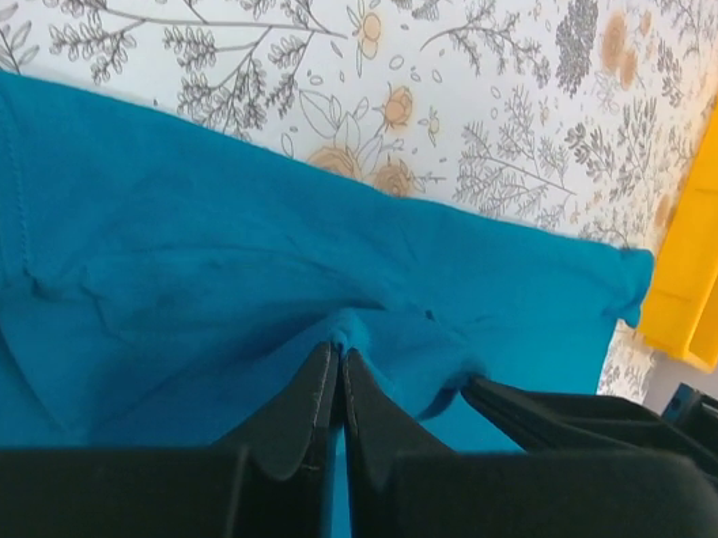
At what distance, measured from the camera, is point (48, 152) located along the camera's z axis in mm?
139

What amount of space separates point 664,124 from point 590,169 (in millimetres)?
157

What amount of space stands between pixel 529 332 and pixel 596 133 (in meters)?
0.161

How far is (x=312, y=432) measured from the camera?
83 millimetres

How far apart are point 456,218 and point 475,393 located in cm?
10.1

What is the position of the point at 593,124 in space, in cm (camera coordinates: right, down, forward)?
(17.7, -10.9, 41.0)

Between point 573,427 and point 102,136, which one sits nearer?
point 102,136

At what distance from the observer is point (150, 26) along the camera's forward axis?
165 mm

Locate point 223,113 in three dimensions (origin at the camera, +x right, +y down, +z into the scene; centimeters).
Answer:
(-4.8, -5.5, 19.0)

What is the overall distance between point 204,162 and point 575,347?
41.9cm

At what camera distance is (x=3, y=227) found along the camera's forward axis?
0.439 feet

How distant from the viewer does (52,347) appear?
0.157 m

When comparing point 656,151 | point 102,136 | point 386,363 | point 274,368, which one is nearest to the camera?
point 102,136

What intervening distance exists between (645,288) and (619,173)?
0.457 ft

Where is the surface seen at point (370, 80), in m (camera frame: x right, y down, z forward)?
(0.005, -0.082, 0.237)

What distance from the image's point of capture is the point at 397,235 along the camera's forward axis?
0.854 feet

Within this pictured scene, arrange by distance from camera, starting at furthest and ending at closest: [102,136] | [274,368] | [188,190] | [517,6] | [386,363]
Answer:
1. [517,6]
2. [386,363]
3. [274,368]
4. [188,190]
5. [102,136]

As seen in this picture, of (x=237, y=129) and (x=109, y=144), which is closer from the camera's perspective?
(x=109, y=144)

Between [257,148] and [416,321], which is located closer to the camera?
[257,148]

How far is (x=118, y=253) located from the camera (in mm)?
165

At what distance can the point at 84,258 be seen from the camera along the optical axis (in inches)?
6.11

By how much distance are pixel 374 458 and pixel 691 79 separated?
0.617 meters

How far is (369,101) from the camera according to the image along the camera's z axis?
23.9 centimetres
